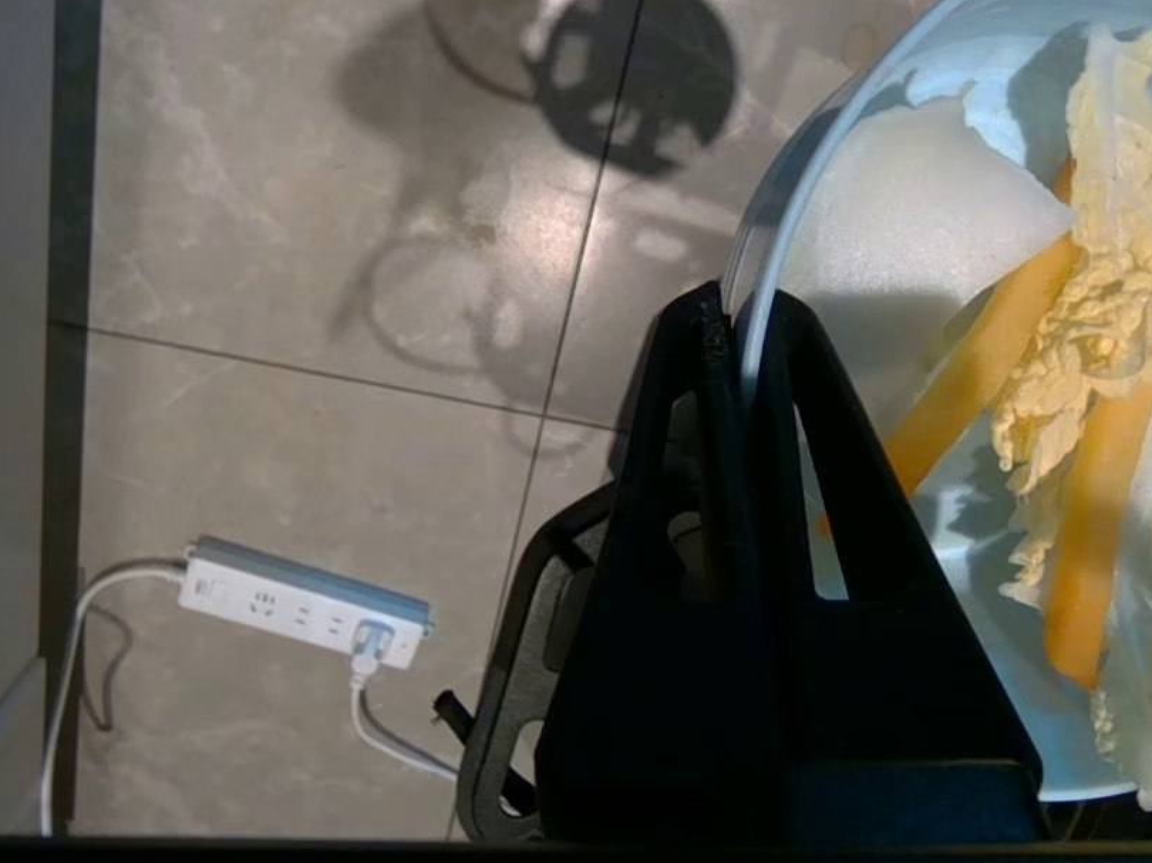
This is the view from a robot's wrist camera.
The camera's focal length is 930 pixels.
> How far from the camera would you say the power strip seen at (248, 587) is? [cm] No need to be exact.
82 centimeters
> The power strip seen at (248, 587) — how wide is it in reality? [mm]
65 millimeters
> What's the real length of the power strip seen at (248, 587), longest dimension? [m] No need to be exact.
0.22 meters
